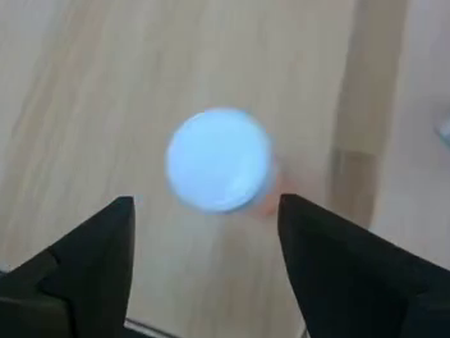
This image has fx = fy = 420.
The separation between the fingertips and the white-capped orange bottle located at (217,159) measures 17 mm.
